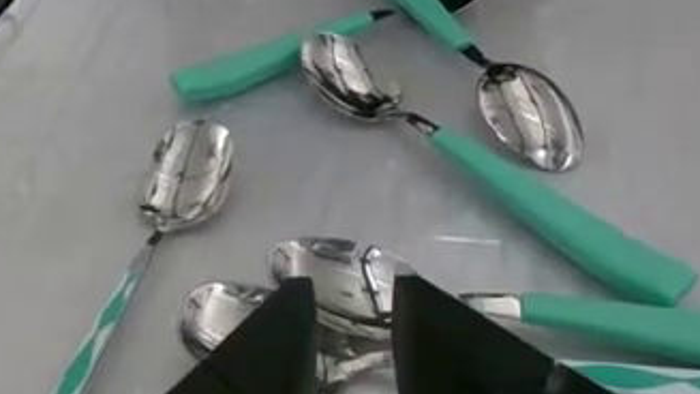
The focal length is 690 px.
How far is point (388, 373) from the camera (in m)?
0.224
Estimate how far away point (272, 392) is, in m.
0.067
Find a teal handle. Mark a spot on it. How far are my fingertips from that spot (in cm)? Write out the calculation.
Where the fingertips would meet: at (350, 300), depth ≈ 10.9 cm
Teal handle: at (649, 277), depth ≈ 23.0 cm
Ahead = object depth - fingertip depth = 23.0 - 10.9 = 12.1 cm
Right of the fingertips ≈ 11.2 cm
Down from the fingertips ≈ 1.3 cm
Total distance = sqrt(ahead^2 + right^2 + down^2) = sqrt(12.1^2 + 11.2^2 + 1.3^2) = 16.5 cm
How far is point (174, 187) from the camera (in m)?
0.271
